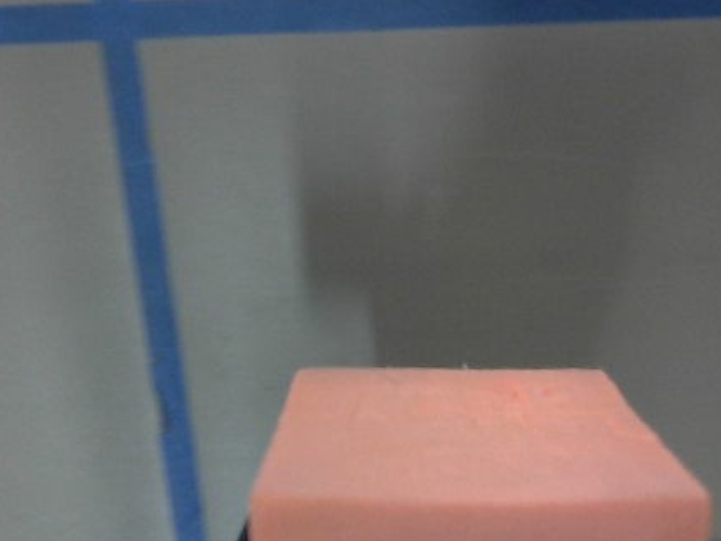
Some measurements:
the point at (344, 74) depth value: 8.6 inches
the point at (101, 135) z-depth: 8.9 inches
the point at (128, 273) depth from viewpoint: 9.2 inches
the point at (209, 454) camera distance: 9.6 inches
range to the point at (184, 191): 9.0 inches
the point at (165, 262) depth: 9.2 inches
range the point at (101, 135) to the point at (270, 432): 3.9 inches
